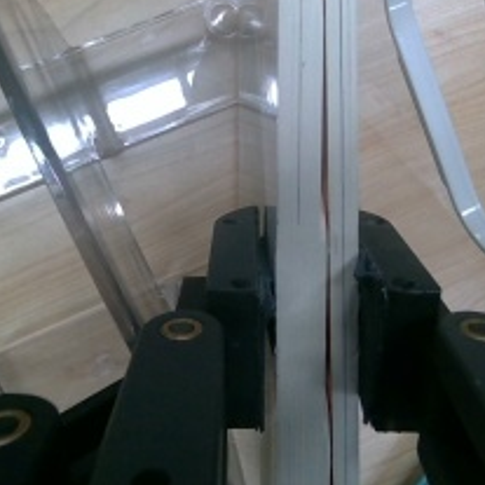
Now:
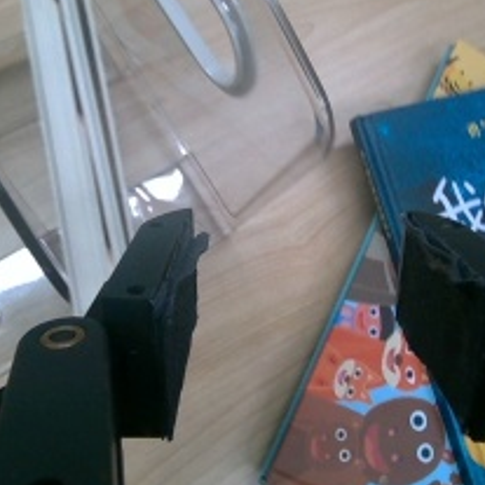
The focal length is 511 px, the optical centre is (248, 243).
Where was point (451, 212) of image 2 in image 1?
out of view
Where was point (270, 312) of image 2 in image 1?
hidden
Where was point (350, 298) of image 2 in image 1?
out of view
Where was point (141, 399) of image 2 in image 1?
on the gripper
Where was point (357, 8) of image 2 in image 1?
out of view
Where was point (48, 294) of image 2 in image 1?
hidden
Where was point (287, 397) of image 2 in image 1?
[398, 479]
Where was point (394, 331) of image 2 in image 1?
out of view
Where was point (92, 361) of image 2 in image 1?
on the gripper
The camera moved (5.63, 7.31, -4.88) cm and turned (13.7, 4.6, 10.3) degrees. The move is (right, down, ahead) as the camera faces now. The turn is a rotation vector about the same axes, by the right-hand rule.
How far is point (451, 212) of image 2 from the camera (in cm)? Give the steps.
Match in image 1: out of view, so can't triangulate
Depth: about 26.7 cm
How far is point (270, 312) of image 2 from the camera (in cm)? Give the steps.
Match in image 1: hidden, so can't triangulate
Depth: about 26.6 cm
